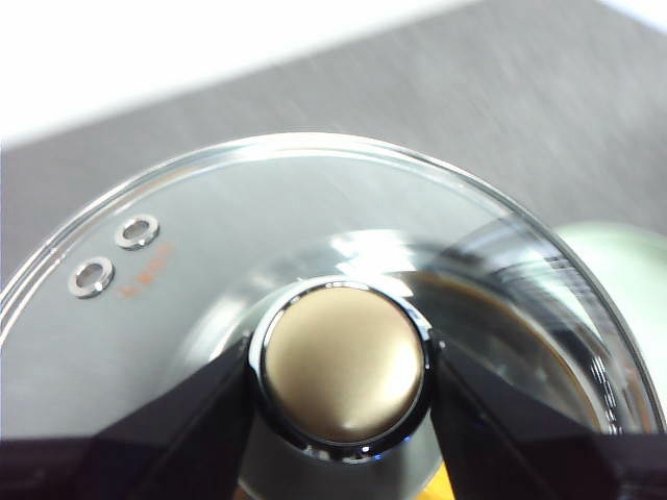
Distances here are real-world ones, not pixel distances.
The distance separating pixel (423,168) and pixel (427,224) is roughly 1.1 inches.
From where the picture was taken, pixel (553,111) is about 25.1 inches away.
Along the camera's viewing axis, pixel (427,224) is 7.4 inches out.
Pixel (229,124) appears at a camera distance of 24.9 inches.
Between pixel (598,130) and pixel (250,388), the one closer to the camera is pixel (250,388).
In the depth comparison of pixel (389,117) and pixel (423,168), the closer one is pixel (423,168).
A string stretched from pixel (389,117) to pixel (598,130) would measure 10.6 inches.
